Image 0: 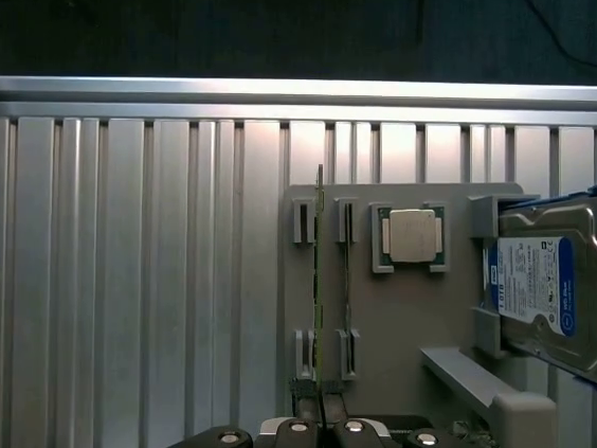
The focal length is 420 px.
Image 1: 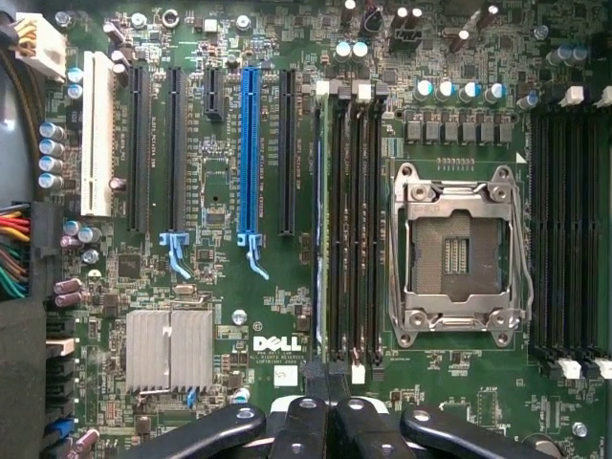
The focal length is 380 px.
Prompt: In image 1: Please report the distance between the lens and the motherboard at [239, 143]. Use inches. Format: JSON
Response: {"answer_in": 8.4}

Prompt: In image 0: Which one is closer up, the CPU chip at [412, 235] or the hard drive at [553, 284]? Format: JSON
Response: {"answer": "hard drive"}

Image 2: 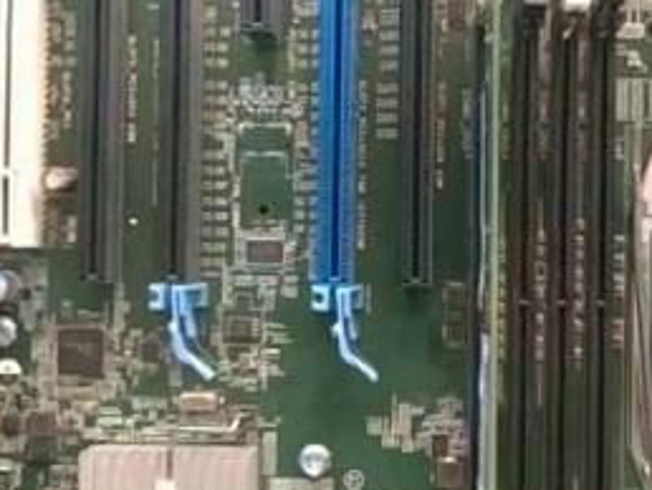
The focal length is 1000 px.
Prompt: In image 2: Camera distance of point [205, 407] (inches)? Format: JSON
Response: {"answer_in": 10.6}

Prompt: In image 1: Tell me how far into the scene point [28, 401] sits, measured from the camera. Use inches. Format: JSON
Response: {"answer_in": 6.8}

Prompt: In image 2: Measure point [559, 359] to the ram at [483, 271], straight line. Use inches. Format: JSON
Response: {"answer_in": 1.2}

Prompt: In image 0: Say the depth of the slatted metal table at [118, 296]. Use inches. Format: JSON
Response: {"answer_in": 14.1}

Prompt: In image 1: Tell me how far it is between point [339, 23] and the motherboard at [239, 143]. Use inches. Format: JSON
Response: {"answer_in": 3.6}

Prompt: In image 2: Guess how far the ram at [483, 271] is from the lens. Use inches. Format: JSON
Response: {"answer_in": 10.2}

